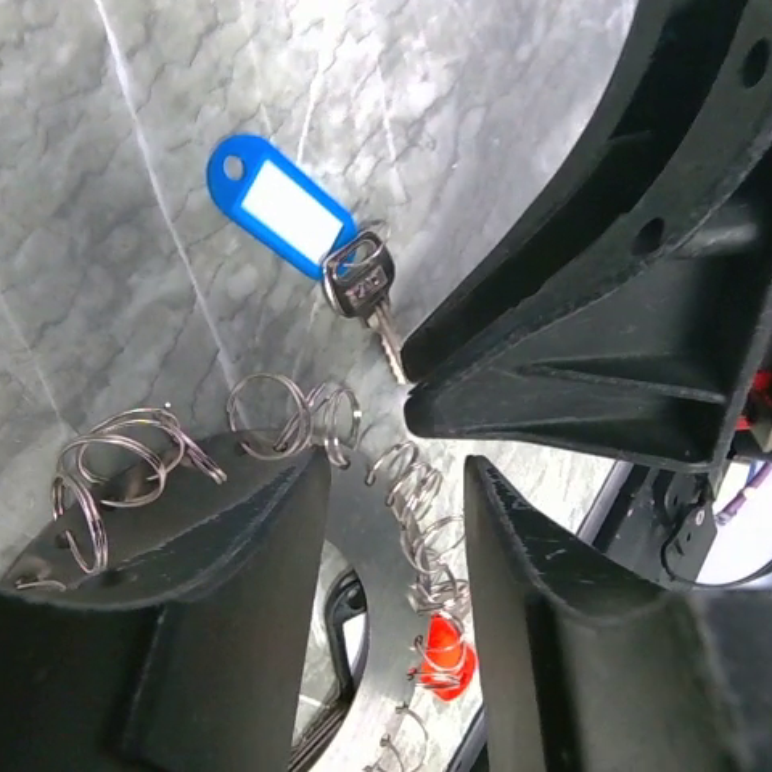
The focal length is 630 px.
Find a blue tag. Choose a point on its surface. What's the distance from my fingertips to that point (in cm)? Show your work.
Where the fingertips would meet: at (394, 465), depth ≈ 14.9 cm
Blue tag: at (254, 184), depth ≈ 15.8 cm
Forward = object depth − fingertip depth = 15.8 − 14.9 = 0.9 cm
Right of the fingertips ≈ -3.6 cm
Down from the fingertips ≈ -7.0 cm
Straight-line distance = √(forward² + right² + down²) = √(0.9² + (-3.6)² + (-7.0)²) = 7.9 cm
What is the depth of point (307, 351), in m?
0.180
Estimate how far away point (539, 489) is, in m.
0.278
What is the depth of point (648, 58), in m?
0.137
